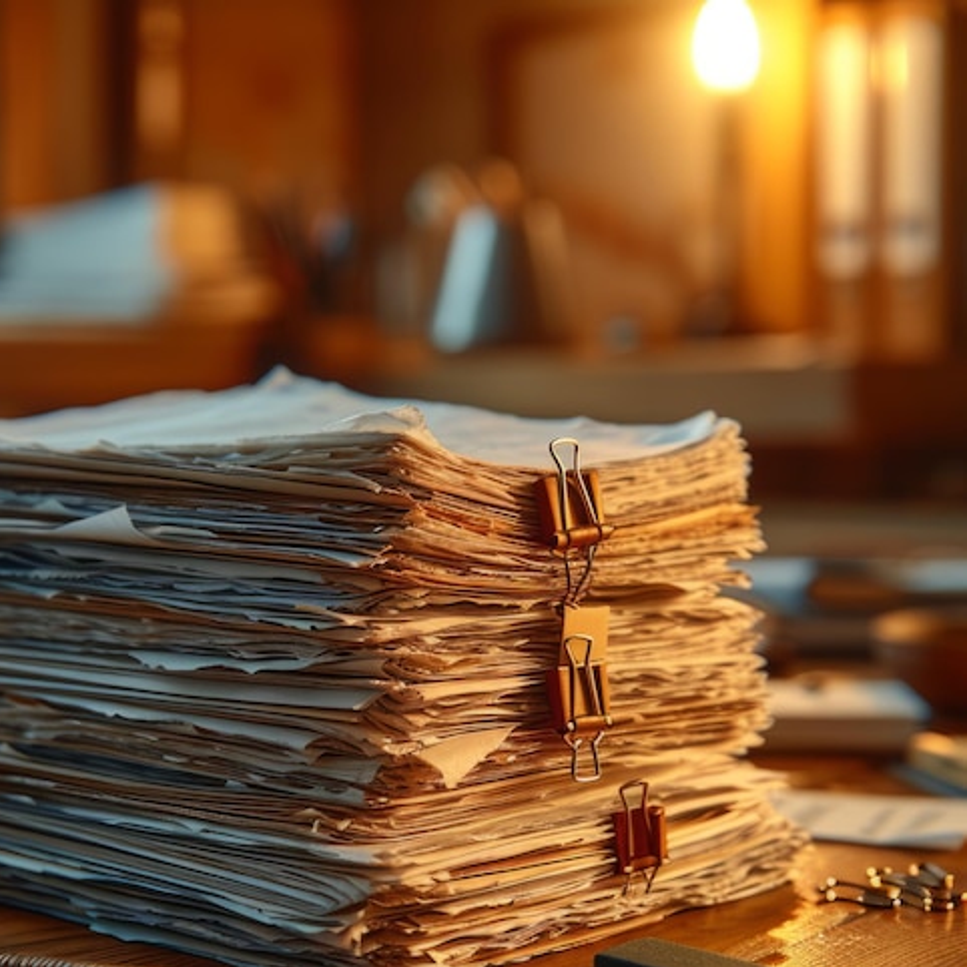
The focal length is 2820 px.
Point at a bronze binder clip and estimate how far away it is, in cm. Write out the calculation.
Location: (582, 687)
Edges: (580, 779), (584, 606)
Span in pixels = √((584 - 580)² + (779 - 606)²) = 173 px
Physical span ≈ 4.4 cm
Depth = focal length × physical span / span in pixels = 2820 × 4.4 / 173 = 71.7 cm
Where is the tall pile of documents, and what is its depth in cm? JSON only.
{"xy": [342, 677], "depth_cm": 68.8}
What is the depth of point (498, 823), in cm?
71.0
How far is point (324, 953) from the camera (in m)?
0.690
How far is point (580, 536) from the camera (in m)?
0.721
